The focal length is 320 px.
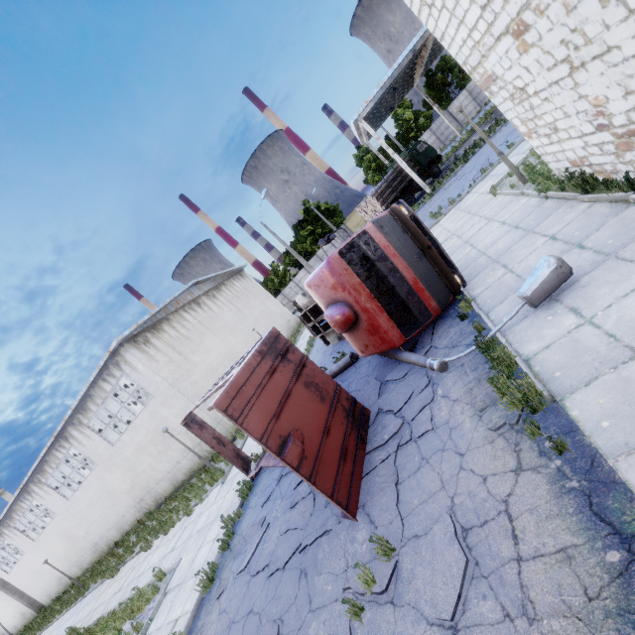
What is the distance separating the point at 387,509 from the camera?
4934mm

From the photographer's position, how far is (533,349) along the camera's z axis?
4.99 metres

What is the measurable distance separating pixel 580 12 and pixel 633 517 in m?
5.96

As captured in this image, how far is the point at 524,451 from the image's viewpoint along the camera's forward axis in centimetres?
391

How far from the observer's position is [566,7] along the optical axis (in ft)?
14.1

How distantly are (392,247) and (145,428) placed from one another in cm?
1791

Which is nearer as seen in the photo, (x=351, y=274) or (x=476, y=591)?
(x=476, y=591)

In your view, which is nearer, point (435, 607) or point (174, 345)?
point (435, 607)

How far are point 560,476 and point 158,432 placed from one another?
64.8 feet

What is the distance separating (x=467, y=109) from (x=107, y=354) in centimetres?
5168

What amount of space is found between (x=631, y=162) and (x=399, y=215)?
14.2 feet

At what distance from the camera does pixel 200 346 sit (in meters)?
20.3

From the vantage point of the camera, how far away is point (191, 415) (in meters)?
11.7

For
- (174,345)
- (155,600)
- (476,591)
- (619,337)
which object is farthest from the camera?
(174,345)

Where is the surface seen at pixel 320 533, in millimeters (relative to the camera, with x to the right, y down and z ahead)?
(63, 3921, 5770)

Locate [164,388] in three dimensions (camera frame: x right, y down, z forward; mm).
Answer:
(-8223, 3805, 17031)

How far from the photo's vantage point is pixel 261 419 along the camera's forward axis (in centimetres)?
536

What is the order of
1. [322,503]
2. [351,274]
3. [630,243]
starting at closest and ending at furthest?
[630,243] < [322,503] < [351,274]

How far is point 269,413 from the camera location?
18.2 feet

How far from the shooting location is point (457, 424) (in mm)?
5133

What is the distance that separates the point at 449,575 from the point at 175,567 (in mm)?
11037

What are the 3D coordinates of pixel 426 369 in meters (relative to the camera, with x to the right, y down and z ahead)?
(2.43, 1.16, 7.09)
